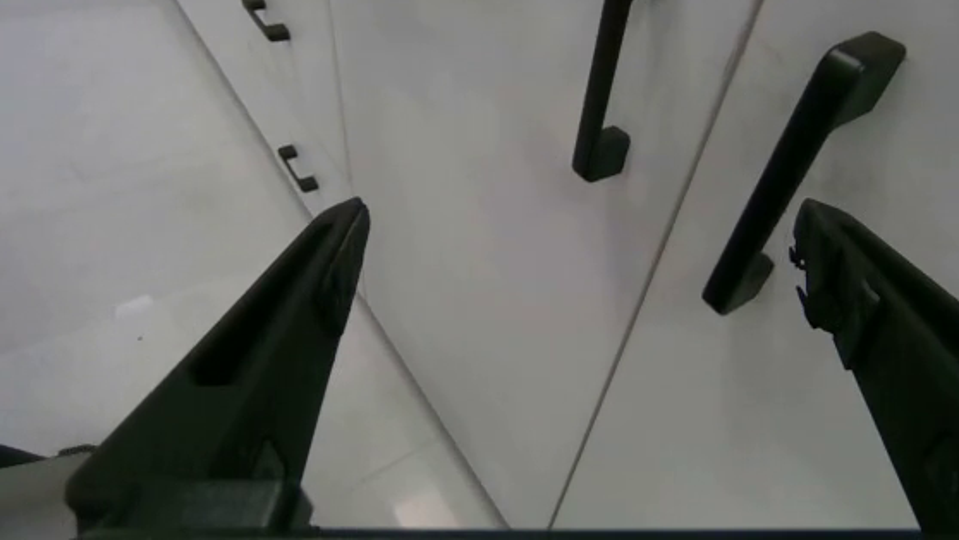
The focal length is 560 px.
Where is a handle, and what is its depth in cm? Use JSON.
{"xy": [856, 66], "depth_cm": 12.4}
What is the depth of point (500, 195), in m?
0.332
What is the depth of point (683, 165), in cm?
20.5
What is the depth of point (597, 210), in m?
0.258
